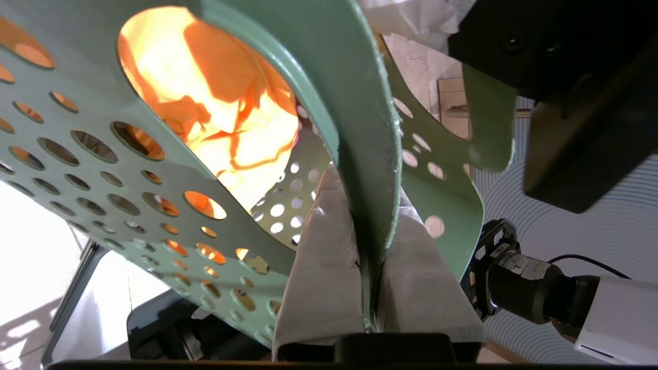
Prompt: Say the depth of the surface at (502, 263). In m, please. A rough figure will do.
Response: 0.43 meters

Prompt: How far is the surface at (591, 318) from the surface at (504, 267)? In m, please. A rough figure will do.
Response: 0.10 meters

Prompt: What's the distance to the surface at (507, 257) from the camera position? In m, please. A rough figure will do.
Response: 0.44 meters

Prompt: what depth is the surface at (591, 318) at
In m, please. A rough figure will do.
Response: 0.35 meters

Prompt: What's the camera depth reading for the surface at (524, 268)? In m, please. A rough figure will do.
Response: 0.42 meters

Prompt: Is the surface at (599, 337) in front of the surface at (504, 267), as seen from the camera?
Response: yes

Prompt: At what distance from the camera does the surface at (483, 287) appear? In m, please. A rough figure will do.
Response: 0.44 meters

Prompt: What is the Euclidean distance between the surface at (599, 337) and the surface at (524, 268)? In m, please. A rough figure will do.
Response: 0.10 meters

